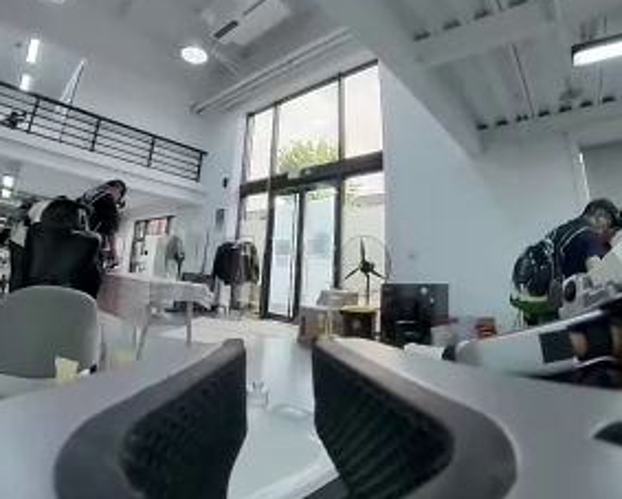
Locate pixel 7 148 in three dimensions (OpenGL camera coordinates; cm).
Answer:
(-490.6, 143.9, -394.5)

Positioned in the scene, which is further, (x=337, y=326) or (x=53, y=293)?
(x=337, y=326)

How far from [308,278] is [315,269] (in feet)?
0.62

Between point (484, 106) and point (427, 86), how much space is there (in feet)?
3.86

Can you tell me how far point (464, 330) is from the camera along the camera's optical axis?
123.22 inches

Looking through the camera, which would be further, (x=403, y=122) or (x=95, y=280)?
(x=403, y=122)

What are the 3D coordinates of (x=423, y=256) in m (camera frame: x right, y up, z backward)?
(1.355, -0.102, -4.019)

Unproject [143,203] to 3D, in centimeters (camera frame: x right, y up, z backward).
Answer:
(-365.4, 92.6, -669.3)

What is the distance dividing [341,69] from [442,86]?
3193 mm

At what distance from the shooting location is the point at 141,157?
577.8 centimetres

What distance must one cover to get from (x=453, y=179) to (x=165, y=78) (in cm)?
595.4

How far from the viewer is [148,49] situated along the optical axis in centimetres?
554.3

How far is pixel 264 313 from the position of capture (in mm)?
5915

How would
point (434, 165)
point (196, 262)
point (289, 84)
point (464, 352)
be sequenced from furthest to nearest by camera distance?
point (196, 262)
point (289, 84)
point (434, 165)
point (464, 352)

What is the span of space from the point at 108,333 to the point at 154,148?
406.1cm

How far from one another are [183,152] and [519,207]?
611.5 centimetres

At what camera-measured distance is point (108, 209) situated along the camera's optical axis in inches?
95.07

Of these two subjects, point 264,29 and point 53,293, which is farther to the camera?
point 264,29

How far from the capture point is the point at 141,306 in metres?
2.18

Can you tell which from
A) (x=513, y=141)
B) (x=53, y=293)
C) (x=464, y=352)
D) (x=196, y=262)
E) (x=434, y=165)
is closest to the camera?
(x=464, y=352)

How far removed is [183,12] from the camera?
4873 mm

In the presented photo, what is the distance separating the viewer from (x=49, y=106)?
461.2 cm

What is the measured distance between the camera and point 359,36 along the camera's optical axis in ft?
5.89
